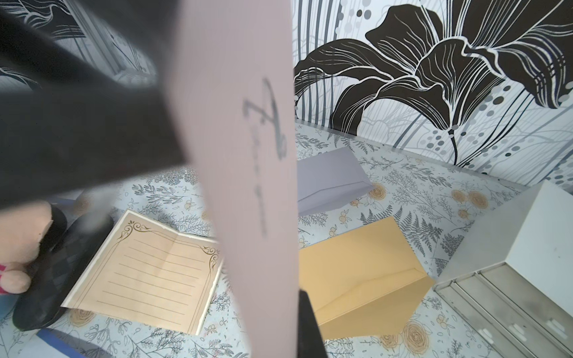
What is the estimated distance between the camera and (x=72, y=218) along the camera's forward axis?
1.371 ft

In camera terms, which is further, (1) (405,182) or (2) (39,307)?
(1) (405,182)

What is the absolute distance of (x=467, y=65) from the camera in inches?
14.90

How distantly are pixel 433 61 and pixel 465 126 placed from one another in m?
0.156

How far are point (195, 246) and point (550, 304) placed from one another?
18.69 inches

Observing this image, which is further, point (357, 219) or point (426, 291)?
point (357, 219)

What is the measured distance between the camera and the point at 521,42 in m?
0.331

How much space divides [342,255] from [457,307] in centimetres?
18.6

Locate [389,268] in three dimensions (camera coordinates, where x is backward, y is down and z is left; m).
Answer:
(-0.384, 0.145, -0.178)

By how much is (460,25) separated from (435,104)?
0.136 metres

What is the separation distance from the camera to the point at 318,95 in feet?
1.735

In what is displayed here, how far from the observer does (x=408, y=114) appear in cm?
48.1

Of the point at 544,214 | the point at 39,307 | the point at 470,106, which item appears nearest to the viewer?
the point at 544,214

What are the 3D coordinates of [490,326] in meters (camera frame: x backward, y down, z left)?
(-0.307, 0.194, -0.288)

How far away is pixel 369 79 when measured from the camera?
45.8 cm

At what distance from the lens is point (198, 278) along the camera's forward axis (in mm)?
371

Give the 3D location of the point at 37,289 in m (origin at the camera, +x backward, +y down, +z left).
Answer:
(-0.330, 0.144, 0.349)

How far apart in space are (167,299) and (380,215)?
39.2cm

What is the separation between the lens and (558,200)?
29.2 centimetres

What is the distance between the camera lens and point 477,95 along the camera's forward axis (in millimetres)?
406

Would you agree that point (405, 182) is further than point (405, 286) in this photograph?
Yes

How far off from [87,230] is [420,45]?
630mm

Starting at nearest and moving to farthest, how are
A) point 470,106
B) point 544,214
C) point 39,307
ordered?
1. point 544,214
2. point 39,307
3. point 470,106
